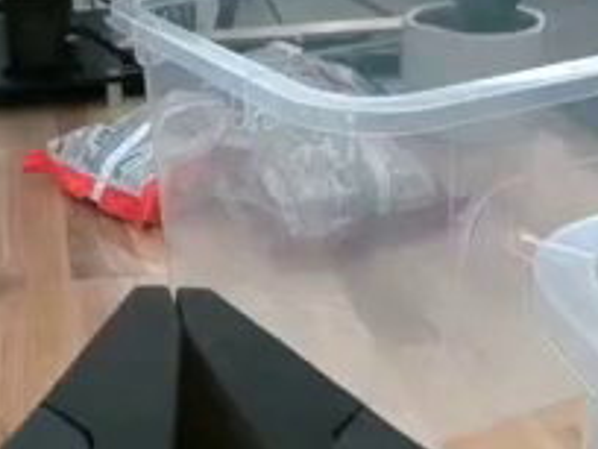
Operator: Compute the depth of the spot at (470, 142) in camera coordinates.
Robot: 31.8 cm
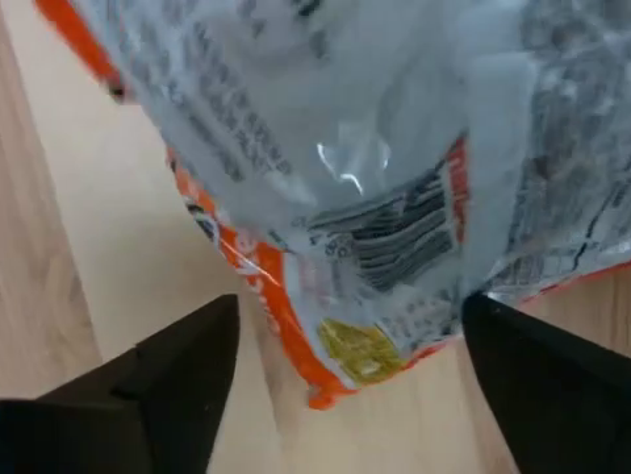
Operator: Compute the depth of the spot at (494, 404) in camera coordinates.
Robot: 9.2 cm
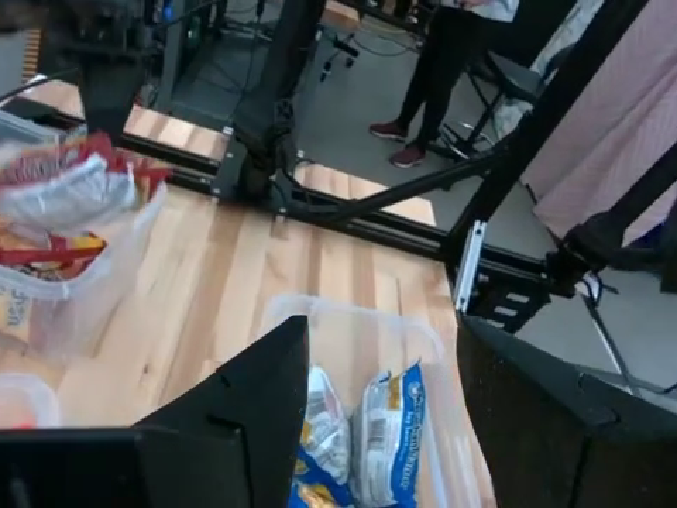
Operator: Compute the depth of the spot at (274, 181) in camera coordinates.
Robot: 77.1 cm
